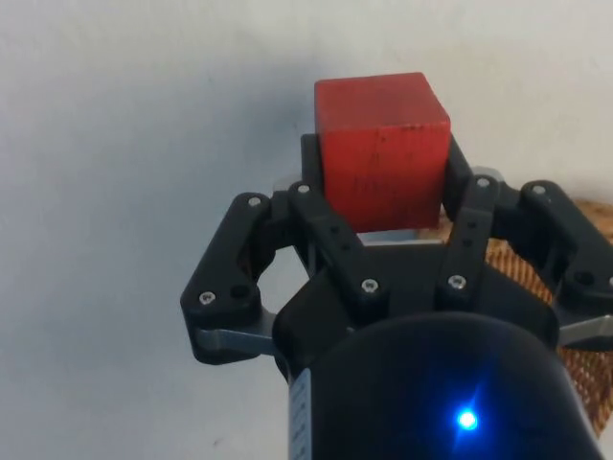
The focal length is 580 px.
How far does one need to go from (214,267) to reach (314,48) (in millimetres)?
202

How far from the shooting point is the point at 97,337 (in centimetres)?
43.6

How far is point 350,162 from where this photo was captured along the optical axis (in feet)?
0.662

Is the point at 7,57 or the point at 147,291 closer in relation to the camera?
the point at 7,57

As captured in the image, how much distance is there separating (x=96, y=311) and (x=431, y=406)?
1.190ft

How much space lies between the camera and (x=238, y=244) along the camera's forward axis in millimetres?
168

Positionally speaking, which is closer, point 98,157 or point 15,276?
point 98,157

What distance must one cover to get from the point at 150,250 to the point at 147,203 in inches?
1.47

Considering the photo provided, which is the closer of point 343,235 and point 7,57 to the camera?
point 343,235

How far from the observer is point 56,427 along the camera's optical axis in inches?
19.37

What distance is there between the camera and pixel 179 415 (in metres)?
0.497

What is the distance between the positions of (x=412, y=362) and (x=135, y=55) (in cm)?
26.5

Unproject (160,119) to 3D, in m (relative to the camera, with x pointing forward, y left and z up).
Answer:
(0.340, 0.086, 0.070)

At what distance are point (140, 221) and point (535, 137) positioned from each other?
0.258 meters

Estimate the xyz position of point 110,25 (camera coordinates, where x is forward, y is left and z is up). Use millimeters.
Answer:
(308, 104, 113)

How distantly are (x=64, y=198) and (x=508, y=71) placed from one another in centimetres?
27.9

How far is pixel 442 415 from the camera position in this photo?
104 millimetres

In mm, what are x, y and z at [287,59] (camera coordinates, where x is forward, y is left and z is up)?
(326, 12, 101)

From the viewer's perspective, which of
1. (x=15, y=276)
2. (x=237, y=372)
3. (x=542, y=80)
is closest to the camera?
(x=542, y=80)

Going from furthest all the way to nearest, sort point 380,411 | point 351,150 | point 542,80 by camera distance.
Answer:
point 542,80
point 351,150
point 380,411

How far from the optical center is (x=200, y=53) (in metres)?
0.320

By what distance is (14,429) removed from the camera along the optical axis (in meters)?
0.489

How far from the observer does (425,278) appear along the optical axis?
0.475ft
